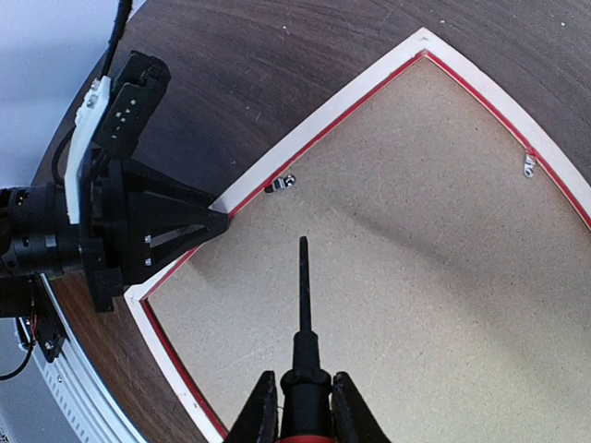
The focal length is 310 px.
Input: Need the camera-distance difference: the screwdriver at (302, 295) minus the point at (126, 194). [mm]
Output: About -54 millimeters.
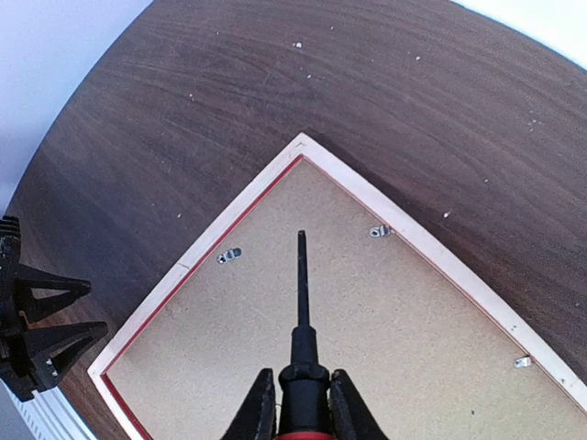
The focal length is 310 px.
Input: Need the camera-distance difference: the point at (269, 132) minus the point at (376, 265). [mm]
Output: About 64 millimeters.
